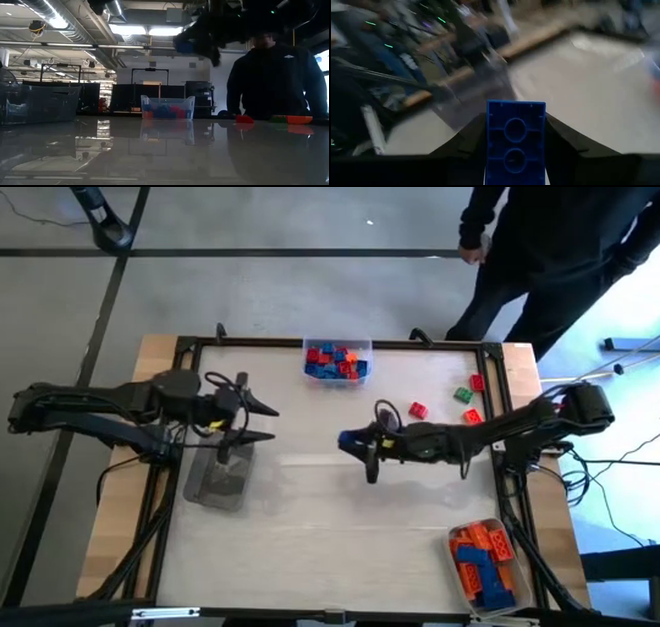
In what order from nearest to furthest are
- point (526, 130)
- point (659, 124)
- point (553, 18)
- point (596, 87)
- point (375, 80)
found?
point (526, 130), point (659, 124), point (596, 87), point (375, 80), point (553, 18)

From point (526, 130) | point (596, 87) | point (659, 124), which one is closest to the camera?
point (526, 130)

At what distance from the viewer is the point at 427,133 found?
0.459 m

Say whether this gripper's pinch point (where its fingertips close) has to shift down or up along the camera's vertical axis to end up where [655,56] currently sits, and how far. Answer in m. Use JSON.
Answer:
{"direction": "up", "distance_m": 0.075}

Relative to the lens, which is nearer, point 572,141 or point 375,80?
point 572,141

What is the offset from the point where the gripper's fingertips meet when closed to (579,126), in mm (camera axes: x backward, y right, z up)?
(-182, 138, -42)

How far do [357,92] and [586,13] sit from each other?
288.8cm

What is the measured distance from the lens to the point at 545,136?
87 millimetres

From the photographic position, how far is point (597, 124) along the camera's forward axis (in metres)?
0.280

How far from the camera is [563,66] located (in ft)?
1.498

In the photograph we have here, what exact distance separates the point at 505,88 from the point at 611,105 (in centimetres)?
20.8

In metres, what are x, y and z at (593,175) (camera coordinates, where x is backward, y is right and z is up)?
(-0.052, 0.031, -0.026)

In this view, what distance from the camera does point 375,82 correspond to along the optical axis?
1.610ft

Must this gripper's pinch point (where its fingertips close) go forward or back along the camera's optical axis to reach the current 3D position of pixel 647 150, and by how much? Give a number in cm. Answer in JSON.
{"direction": "forward", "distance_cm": 11.2}

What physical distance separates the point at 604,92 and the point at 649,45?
17.8 centimetres

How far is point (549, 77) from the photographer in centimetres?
44.3

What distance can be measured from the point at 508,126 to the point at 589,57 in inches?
17.42

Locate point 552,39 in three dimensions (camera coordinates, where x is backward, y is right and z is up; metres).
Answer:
(-0.596, 0.207, 0.186)

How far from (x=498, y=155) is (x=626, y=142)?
24.6 centimetres

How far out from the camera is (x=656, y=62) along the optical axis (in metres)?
0.264

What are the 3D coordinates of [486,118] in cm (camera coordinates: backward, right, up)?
(-9.3, -0.4, -1.5)

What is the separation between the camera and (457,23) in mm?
519

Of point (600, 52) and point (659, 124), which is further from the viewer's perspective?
point (600, 52)

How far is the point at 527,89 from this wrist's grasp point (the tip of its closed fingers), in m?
0.340

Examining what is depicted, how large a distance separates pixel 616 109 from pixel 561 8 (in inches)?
134.44

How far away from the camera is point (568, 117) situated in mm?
316

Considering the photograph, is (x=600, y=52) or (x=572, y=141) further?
(x=600, y=52)
